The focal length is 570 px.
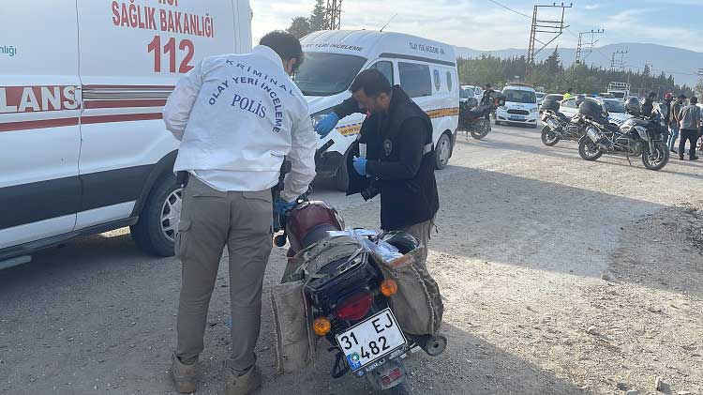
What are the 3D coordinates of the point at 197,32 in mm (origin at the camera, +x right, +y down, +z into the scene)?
(-1329, -1421, 4906)

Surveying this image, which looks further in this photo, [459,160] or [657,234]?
[459,160]

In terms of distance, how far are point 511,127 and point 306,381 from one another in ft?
74.9

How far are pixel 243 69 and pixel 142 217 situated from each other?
243cm

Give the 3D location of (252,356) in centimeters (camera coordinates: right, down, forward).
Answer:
(-54, 86, 309)

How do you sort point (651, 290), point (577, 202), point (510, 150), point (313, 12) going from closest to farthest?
1. point (651, 290)
2. point (577, 202)
3. point (510, 150)
4. point (313, 12)

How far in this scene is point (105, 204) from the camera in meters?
4.38

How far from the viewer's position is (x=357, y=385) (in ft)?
10.8

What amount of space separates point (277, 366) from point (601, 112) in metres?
14.1

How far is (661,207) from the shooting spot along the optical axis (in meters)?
8.77

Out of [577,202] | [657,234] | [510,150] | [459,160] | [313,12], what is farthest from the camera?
[313,12]

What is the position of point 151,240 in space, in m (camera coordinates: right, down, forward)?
(-1.73, 0.37, 4.91)

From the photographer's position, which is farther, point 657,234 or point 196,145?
point 657,234

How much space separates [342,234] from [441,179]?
739cm

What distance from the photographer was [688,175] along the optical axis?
12.7m

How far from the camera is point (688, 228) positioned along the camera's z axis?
7.50 metres

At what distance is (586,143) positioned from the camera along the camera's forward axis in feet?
47.0

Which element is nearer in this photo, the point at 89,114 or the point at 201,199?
the point at 201,199

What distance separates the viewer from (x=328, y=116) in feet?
13.2

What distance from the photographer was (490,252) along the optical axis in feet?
19.5

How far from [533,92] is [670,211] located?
56.4 feet

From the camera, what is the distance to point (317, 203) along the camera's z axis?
3.58 metres

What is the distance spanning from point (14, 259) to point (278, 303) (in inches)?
87.3
